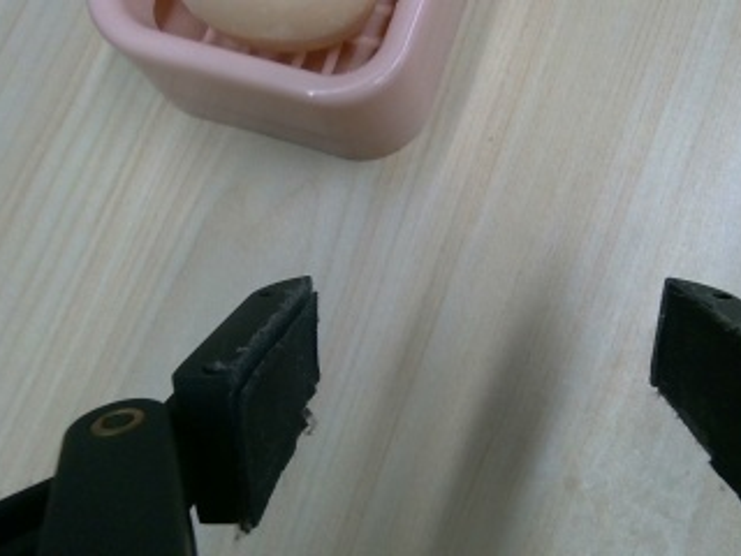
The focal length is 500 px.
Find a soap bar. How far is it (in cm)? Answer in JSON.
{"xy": [283, 26], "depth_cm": 11.7}
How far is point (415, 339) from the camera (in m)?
0.14
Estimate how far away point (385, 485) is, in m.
0.14
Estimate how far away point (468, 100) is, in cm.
14.8
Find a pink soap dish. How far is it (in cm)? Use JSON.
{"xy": [339, 98], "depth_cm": 11.7}
